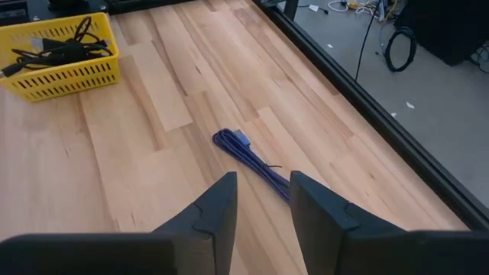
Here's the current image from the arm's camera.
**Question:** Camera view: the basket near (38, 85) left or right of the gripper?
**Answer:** Left, no doubt.

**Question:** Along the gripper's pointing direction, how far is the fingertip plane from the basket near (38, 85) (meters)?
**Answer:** Roughly 0.237 meters ahead of the tips.

